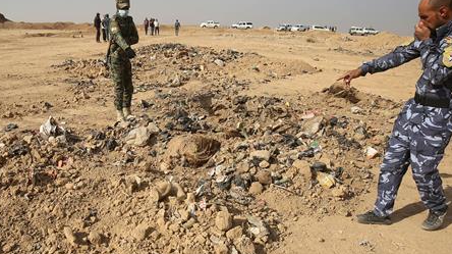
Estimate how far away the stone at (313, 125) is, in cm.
473.4
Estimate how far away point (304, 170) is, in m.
3.553
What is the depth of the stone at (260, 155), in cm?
378.7
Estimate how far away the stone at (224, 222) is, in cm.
269.5
